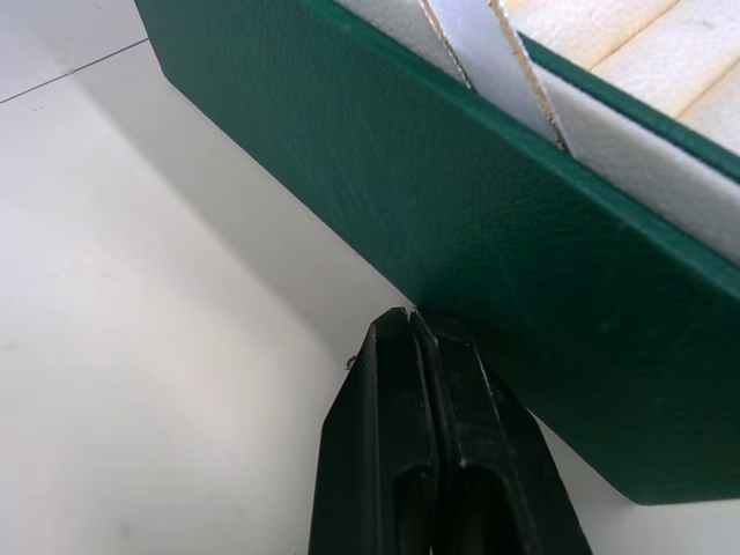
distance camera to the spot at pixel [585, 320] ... 0.06 meters.
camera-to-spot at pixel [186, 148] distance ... 0.12 meters.
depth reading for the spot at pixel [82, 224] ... 0.11 meters.
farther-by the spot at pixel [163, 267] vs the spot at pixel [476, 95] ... 0.05 meters.
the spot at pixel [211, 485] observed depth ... 0.08 meters.
